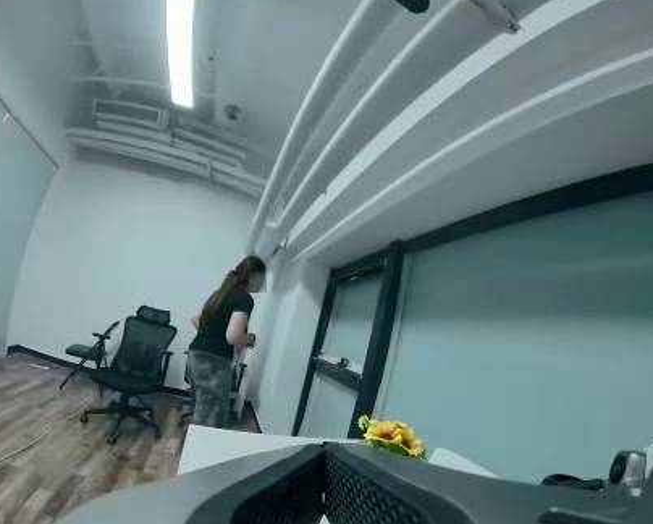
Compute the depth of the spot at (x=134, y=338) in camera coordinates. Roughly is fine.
Maybe 1.88 m.
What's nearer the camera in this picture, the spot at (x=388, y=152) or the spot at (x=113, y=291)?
Going with the spot at (x=388, y=152).
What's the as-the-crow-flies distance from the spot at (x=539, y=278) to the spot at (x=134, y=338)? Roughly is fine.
That's roughly 2.91 m.
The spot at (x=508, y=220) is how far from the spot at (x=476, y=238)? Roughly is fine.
Roughly 0.19 m.
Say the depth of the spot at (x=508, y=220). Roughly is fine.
About 0.92 m.
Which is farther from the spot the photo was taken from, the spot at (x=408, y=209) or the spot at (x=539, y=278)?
The spot at (x=408, y=209) sits farther back.
